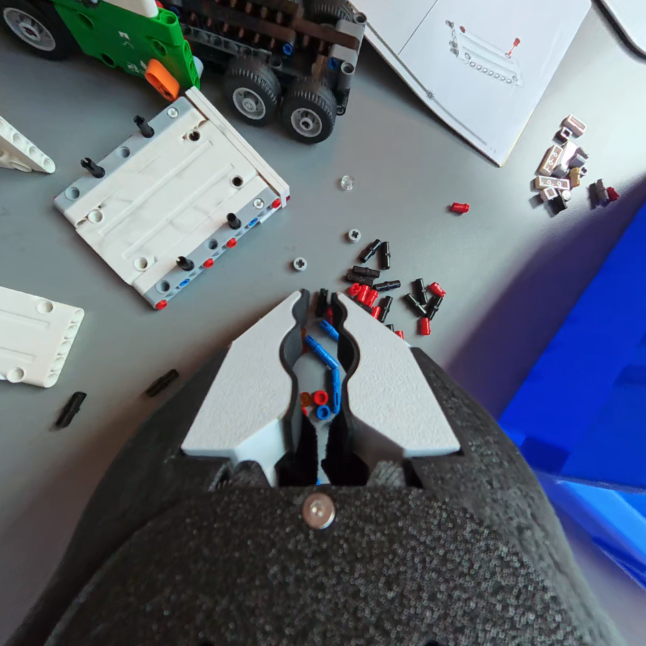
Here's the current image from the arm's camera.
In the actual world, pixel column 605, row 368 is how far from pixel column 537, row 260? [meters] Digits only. 0.084
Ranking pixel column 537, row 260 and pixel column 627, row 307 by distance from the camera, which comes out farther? pixel column 537, row 260
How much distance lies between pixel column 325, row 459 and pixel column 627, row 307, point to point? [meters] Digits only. 0.181
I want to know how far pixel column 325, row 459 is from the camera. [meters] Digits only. 0.148
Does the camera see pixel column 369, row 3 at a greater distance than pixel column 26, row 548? yes
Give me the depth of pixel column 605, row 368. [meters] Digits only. 0.129
